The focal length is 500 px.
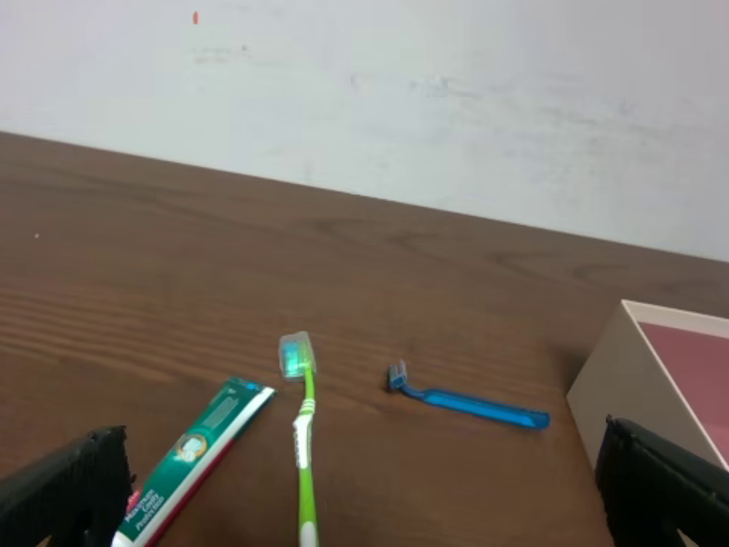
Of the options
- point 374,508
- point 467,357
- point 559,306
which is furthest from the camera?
point 559,306

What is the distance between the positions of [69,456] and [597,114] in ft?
1.991

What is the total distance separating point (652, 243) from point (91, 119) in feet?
2.342

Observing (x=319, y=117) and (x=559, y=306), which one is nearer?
(x=559, y=306)

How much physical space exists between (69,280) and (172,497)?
0.225 m

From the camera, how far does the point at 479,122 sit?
565mm

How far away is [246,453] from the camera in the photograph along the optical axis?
279mm

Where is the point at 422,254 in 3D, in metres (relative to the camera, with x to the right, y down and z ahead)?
(0.061, -0.020, 0.518)

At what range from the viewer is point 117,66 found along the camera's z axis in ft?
1.778

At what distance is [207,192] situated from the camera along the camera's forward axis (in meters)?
0.546

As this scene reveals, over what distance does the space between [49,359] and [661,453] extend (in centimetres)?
33.9

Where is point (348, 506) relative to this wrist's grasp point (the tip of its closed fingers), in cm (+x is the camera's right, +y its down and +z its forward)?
(-0.6, 9.1, 16.8)

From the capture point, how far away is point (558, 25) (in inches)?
20.10

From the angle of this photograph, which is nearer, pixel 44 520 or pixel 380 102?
pixel 44 520

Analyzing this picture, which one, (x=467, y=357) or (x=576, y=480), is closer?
(x=576, y=480)

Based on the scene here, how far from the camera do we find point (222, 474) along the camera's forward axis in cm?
26.4

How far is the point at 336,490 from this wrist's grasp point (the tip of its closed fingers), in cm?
19.5

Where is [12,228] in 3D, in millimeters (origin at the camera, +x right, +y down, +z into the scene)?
(-307, -39, 421)

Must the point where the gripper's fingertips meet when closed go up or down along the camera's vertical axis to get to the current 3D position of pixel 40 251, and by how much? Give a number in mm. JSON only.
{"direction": "up", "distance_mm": 52}

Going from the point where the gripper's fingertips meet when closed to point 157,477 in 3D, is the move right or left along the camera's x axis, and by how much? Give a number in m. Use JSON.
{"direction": "left", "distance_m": 0.097}

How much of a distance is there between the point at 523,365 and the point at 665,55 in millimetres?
382

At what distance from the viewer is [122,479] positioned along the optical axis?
9.9 cm

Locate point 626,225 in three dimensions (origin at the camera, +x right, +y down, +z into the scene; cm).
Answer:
(33.3, -6.1, 63.0)

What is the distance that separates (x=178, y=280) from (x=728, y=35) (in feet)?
1.953

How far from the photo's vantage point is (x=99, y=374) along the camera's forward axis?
1.002 ft

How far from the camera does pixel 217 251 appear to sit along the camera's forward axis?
1.481 feet

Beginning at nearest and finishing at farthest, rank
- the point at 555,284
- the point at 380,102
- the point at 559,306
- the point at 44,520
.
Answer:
the point at 44,520
the point at 559,306
the point at 555,284
the point at 380,102
